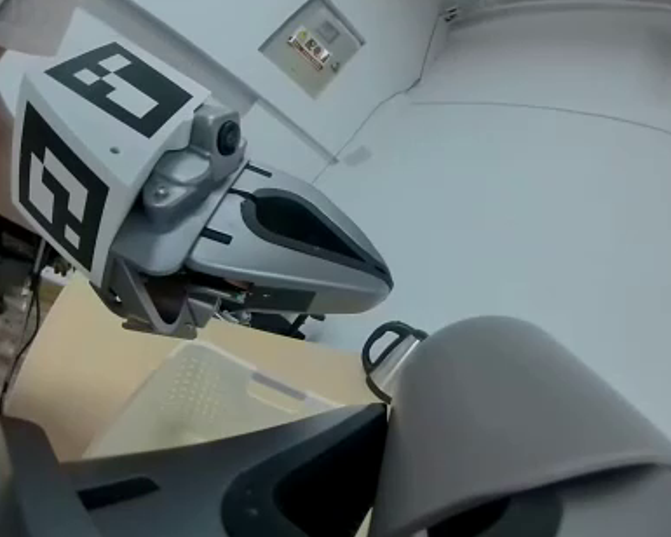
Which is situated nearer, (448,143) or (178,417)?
(178,417)

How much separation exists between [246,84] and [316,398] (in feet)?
5.474

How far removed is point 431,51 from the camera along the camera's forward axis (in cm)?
157.7

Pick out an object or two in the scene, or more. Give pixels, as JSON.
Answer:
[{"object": "grey cup", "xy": [530, 415]}]

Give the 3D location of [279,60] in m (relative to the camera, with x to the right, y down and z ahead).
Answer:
(-0.373, -1.212, 1.355)

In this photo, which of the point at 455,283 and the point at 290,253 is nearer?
the point at 290,253

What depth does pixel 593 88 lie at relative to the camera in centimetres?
67.0

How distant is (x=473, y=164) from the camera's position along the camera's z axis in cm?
103.2

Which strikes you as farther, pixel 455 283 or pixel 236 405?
pixel 455 283

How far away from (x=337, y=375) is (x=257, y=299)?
0.644m

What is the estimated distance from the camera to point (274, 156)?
5.323 ft

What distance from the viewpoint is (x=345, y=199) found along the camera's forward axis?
167.6 cm

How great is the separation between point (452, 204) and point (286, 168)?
110.1 cm

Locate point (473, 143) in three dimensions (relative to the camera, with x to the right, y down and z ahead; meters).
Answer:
(0.625, -0.604, 1.072)

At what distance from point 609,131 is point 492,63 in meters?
0.908

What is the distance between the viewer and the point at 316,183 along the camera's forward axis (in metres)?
1.827

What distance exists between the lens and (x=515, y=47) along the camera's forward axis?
42.12 inches

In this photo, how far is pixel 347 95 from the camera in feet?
5.193
